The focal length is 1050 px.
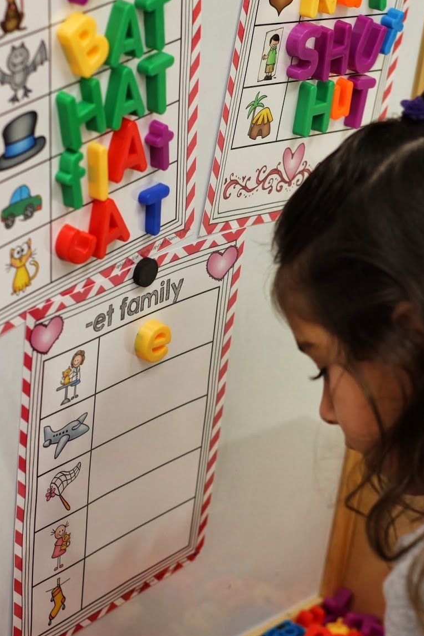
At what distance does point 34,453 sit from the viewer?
848 millimetres

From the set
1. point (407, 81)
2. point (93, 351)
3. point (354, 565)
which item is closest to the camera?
point (93, 351)

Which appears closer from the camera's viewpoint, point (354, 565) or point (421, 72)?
point (421, 72)

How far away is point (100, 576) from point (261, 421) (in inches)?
9.2

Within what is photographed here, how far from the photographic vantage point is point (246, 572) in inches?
46.3

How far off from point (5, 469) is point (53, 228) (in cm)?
20

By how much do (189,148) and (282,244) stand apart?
0.15 meters

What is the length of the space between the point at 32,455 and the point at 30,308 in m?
0.14

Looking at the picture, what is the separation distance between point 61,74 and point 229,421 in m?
0.45

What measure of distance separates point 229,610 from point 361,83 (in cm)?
60

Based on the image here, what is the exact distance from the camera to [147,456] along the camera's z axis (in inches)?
37.9

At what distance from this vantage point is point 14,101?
69 centimetres

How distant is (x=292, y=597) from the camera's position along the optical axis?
1.28 metres

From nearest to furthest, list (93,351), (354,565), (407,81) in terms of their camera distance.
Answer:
1. (93,351)
2. (407,81)
3. (354,565)

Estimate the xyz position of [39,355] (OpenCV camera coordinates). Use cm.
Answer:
(-13, 3, 80)

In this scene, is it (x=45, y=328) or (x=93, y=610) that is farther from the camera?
(x=93, y=610)

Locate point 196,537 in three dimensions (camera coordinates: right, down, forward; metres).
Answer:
(-0.02, 0.22, 1.07)

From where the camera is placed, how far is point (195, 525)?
41.9 inches

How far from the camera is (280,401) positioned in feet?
3.62

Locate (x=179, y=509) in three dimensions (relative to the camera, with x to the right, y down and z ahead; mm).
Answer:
(-32, 189, 1035)

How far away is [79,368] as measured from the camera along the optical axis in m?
0.84

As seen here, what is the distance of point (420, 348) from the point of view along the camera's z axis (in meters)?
0.68

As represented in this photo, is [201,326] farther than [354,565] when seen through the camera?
No
